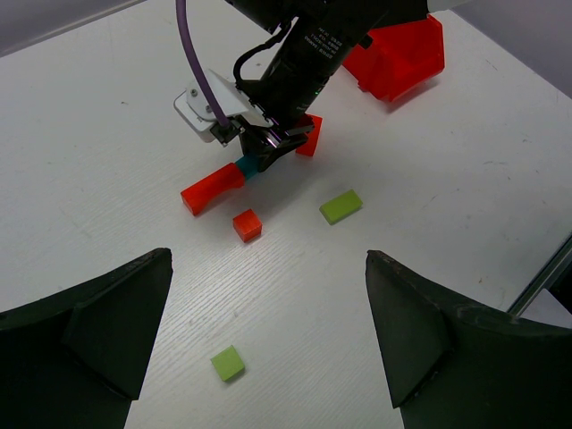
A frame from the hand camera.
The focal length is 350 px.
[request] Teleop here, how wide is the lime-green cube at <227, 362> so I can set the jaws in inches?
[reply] 1.0 in
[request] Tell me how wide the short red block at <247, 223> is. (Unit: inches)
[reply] 1.1 in
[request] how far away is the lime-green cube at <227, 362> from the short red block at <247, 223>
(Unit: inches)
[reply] 5.9 in
